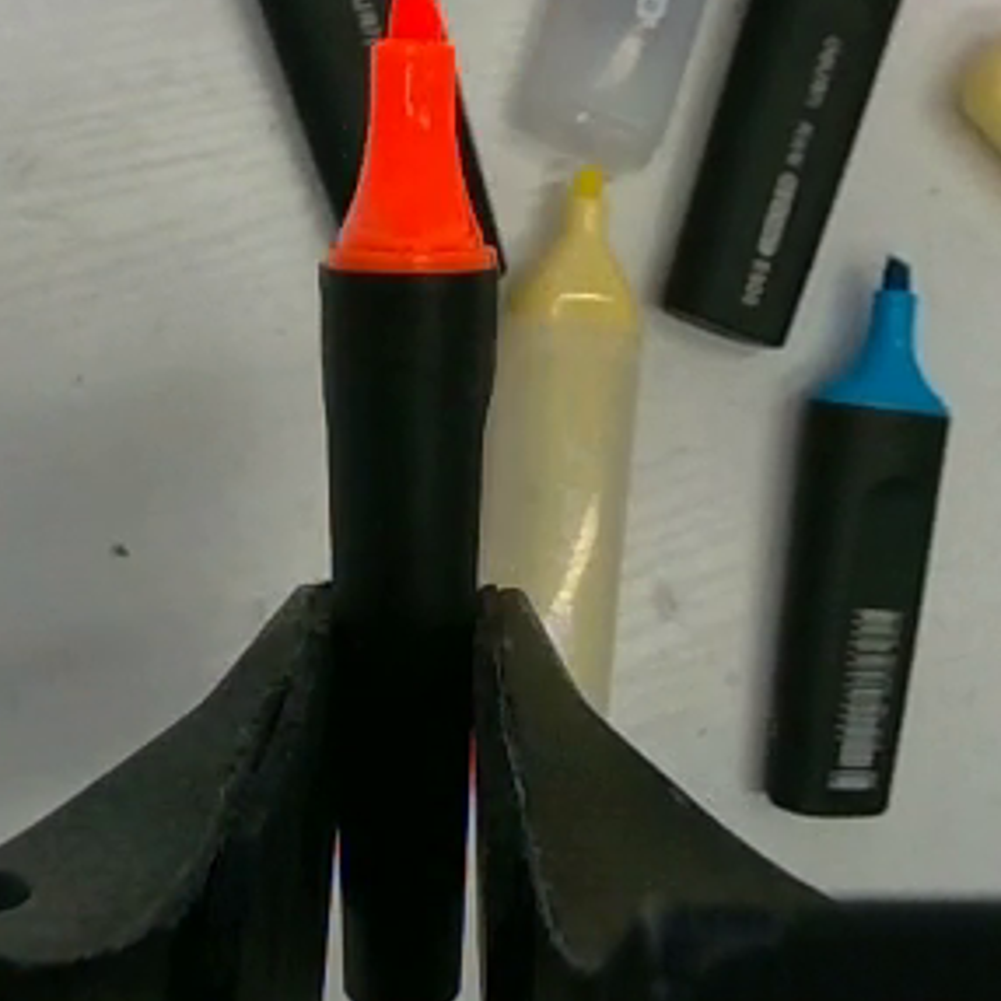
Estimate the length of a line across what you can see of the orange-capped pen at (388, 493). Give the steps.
True size ~ 1.3 cm
Endpoints: (330, 493), (477, 493)
Size in pixels = 477 - 330 = 147 px
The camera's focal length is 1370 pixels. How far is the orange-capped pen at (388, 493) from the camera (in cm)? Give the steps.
Depth = focal length * true size / size in pixels = 1370 * 1.3 / 147 = 12.1 cm
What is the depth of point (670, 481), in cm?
23.8
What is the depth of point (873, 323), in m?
0.242
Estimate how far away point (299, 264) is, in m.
0.215
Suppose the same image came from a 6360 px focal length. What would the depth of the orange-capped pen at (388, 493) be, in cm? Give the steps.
Depth = focal length * true size / size in pixels = 6360 * 1.3 / 147 = 56.2 cm
